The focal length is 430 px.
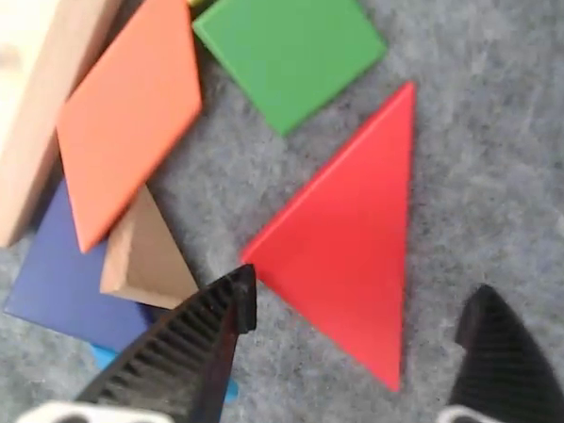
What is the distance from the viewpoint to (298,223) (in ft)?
0.406

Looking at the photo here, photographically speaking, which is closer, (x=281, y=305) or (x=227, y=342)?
(x=227, y=342)

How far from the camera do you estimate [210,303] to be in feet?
0.349

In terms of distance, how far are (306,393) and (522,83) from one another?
0.117 m

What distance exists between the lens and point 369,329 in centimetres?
13.5

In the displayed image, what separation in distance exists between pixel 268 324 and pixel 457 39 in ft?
0.330

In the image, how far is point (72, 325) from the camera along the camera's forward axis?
12.4 centimetres

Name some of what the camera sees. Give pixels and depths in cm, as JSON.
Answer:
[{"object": "red triangle", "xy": [347, 230], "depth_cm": 12.5}]

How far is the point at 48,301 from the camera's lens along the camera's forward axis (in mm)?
122

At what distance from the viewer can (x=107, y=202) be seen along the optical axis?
0.367 ft

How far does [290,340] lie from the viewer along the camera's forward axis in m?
0.141

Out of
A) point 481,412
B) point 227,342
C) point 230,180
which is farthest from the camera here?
point 230,180

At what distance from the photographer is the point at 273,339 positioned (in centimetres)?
14.0

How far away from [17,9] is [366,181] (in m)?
0.102

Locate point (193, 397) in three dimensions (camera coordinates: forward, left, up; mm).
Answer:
(80, 16, -35)

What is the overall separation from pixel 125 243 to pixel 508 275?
0.117 meters

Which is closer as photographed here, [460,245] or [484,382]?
[484,382]

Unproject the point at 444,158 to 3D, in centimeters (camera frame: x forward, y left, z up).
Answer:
(12.6, -4.7, 1.5)
